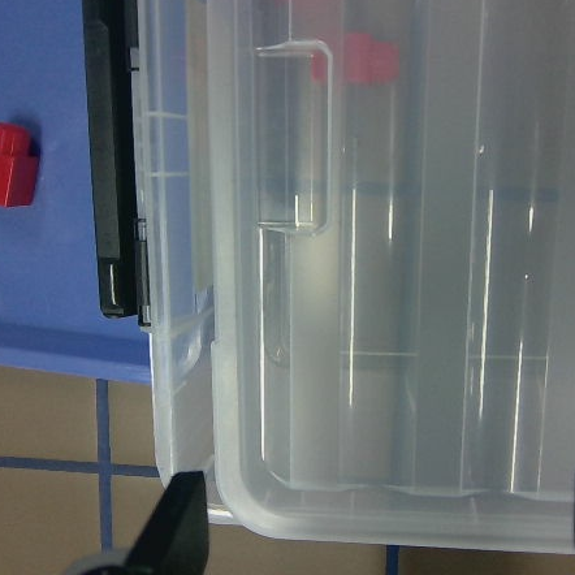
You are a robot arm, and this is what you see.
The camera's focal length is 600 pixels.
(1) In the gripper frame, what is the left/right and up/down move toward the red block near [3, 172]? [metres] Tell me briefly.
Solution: It's 0.255m left and 0.093m up in the gripper's frame.
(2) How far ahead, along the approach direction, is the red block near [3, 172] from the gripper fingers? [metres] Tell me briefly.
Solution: 0.279m more.
